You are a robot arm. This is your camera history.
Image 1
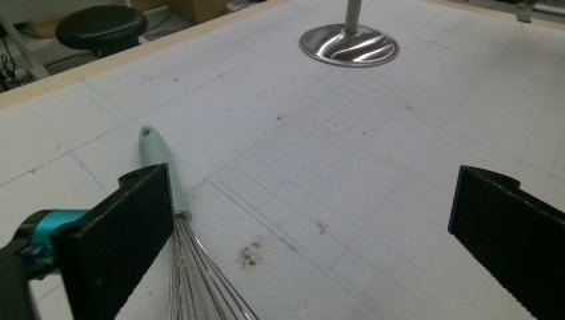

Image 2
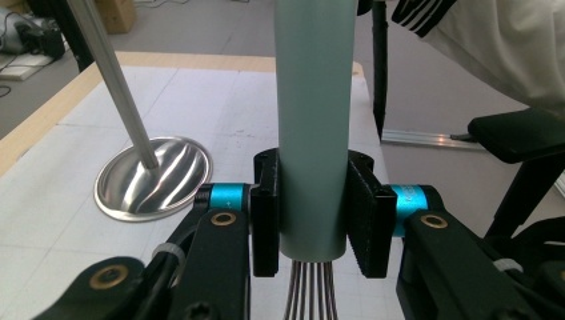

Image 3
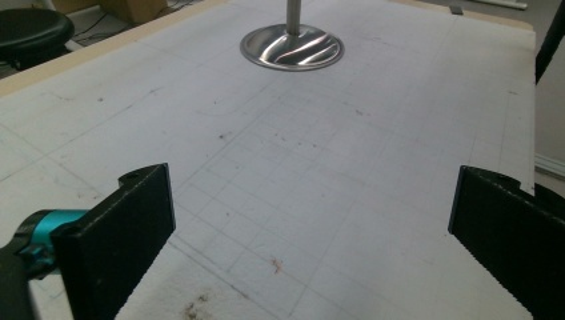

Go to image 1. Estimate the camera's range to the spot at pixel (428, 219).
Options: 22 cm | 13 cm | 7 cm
22 cm

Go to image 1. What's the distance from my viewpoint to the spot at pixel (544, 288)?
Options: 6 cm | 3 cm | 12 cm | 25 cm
6 cm

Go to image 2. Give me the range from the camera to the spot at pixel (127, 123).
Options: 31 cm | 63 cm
31 cm

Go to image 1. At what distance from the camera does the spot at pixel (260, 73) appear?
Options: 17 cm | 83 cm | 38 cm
38 cm

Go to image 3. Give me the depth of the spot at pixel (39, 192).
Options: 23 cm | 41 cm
23 cm

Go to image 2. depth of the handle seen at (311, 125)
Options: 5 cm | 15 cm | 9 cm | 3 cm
9 cm

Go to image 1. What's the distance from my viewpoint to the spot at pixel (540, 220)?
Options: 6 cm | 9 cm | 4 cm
6 cm

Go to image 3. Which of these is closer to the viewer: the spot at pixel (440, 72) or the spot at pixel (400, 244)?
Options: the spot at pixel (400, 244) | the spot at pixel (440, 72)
the spot at pixel (400, 244)

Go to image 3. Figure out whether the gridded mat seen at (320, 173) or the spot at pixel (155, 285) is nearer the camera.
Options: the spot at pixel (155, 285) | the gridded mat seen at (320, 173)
the spot at pixel (155, 285)

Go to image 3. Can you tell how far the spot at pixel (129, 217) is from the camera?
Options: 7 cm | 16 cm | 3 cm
7 cm

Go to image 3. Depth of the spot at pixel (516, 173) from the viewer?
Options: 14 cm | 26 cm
26 cm

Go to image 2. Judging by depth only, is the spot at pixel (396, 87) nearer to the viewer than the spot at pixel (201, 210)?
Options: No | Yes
No

